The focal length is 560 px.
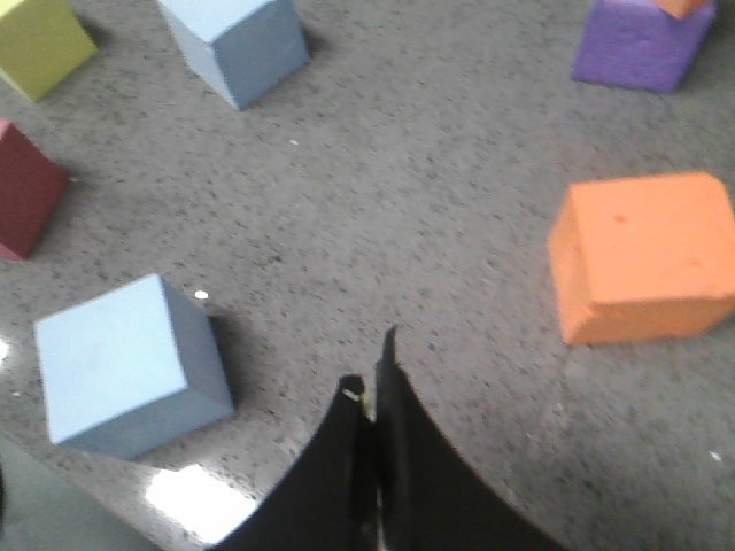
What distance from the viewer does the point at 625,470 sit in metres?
0.26

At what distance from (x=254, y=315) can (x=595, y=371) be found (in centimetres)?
17.7

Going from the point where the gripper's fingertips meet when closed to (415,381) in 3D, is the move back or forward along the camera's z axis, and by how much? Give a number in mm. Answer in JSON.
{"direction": "forward", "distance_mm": 167}

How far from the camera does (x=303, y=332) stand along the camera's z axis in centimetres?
30.3

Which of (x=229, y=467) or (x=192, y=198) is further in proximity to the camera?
(x=192, y=198)

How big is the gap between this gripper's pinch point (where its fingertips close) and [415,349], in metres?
0.18

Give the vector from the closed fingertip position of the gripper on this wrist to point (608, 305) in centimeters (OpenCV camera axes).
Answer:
(9.7, -1.4, 11.6)

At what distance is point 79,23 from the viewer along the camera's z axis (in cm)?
39.7

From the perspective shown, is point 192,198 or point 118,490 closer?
point 118,490

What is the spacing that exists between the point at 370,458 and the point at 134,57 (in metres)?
0.41

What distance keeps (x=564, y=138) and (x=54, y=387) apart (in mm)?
294

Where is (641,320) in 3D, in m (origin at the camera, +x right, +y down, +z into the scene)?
(0.122, 0.026, 0.250)

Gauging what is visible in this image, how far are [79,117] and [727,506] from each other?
17.06 inches

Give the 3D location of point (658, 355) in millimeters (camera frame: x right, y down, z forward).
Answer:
(142, 45, 275)

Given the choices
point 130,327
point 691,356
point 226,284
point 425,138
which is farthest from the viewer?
point 425,138

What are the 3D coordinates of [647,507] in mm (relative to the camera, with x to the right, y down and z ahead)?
(123, 107, 248)

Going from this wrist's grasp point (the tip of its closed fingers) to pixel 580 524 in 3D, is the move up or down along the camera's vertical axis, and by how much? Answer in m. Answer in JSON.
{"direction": "down", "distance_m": 0.082}

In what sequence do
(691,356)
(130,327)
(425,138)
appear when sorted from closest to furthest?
(130,327) < (691,356) < (425,138)

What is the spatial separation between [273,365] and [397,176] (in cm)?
13.3

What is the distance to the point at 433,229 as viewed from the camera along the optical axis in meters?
0.32

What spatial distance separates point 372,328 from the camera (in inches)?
11.77

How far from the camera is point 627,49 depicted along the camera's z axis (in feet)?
1.05

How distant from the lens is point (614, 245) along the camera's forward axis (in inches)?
9.38

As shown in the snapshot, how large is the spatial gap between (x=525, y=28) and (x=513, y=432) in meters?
0.26

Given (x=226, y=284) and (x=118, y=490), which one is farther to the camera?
(x=226, y=284)

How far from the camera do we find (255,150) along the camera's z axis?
0.36 meters

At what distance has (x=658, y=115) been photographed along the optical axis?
334 mm
